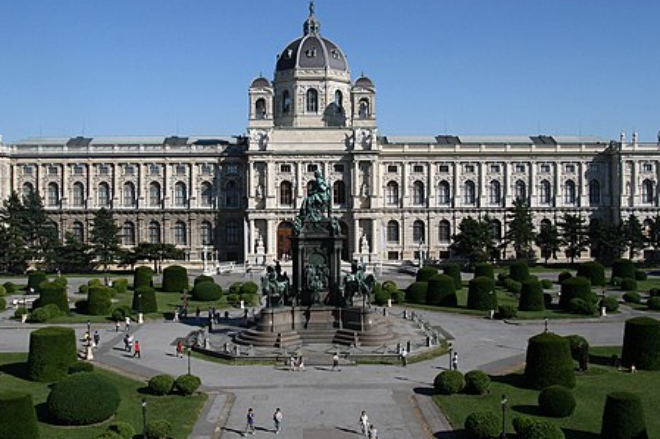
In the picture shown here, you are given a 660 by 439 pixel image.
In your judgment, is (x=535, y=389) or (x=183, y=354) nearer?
(x=535, y=389)

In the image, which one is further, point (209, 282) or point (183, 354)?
point (209, 282)

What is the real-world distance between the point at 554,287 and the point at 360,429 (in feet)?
153

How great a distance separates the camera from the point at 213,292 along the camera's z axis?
207ft

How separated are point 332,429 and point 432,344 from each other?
1566cm

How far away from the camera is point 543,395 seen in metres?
29.8

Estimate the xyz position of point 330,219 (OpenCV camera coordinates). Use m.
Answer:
(0.00, 0.00, 46.66)

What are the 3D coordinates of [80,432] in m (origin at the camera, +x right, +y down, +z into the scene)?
(-8.67, 7.40, 27.96)

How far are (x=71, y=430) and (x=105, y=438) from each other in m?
4.30

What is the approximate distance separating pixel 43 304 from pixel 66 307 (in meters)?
1.59

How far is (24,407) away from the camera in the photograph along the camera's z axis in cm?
2509

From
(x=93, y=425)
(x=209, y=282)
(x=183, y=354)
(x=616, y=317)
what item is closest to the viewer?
(x=93, y=425)

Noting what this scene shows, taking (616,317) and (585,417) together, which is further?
(616,317)

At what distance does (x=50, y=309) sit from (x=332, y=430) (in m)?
31.1

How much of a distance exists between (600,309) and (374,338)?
20.7 meters

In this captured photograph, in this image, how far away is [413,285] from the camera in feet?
206

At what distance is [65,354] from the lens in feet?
118

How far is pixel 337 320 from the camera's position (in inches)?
1759

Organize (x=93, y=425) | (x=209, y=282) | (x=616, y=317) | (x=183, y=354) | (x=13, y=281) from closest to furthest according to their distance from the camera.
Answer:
(x=93, y=425)
(x=183, y=354)
(x=616, y=317)
(x=209, y=282)
(x=13, y=281)

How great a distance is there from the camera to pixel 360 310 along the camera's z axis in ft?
143

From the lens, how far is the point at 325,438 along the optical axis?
2726 cm

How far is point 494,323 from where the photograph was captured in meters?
51.9

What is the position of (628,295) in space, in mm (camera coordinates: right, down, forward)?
(22286, 5713, 59897)
